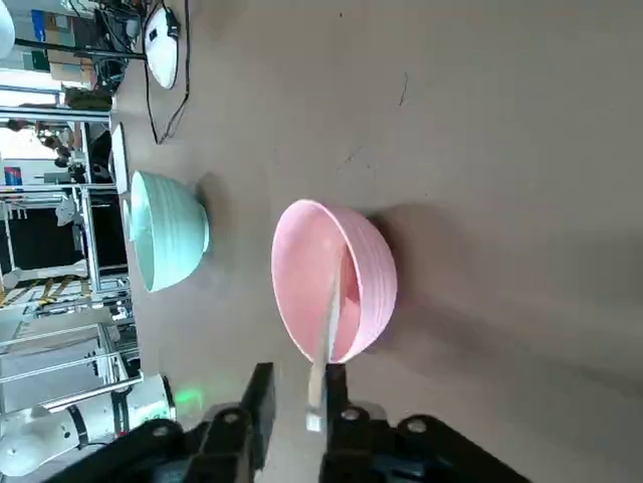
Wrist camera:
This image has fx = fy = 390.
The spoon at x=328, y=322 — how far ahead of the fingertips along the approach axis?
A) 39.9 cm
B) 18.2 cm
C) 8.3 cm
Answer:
C) 8.3 cm
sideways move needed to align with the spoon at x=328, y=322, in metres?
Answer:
right 0.011 m
